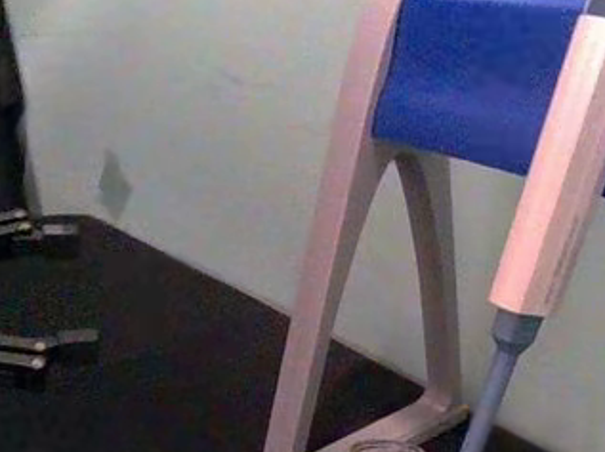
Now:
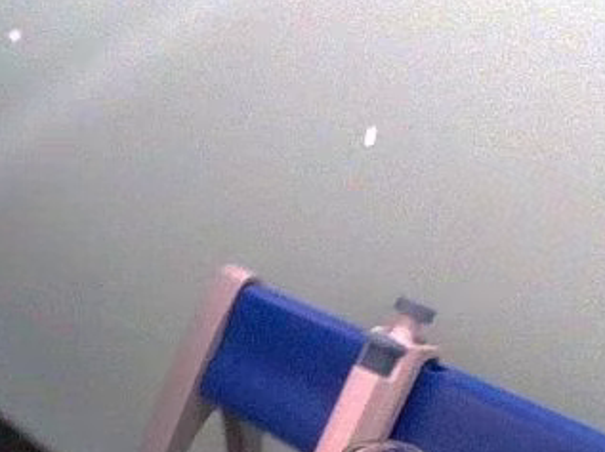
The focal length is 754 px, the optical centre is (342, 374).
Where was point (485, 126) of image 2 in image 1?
out of view
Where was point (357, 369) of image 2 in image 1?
[585, 18]
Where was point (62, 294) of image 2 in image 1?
[201, 102]
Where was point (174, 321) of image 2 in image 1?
[325, 97]
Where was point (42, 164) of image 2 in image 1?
out of view
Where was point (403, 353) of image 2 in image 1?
out of view
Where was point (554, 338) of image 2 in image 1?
out of view
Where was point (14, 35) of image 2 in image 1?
out of view
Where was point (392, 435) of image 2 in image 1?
out of view
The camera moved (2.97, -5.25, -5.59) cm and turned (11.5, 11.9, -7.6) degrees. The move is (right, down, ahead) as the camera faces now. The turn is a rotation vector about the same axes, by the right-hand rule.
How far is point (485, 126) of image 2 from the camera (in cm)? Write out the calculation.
In image 1: out of view, so can't triangulate
Estimated depth ≈ 43.3 cm
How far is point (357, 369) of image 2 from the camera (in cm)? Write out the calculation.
In image 1: (585, 18)
Lens distortion: small
Corrected for the turn = (585, 18) rotated by (-11.5, -11.9, 7.6) degrees = (441, 222)
Disparity in y = 222 - 369 = -147 px
Pixels from centre = 222 - 374 = -152 px
Depth = (focal length × move down - pixels from centre × move ahead) / disparity = (754 × (-5.25) - (-152) × (-5.59)) / (-147) = (-3958.5 - 849.68) / (-147) = -4808.18 / (-147) = 32.7 cm
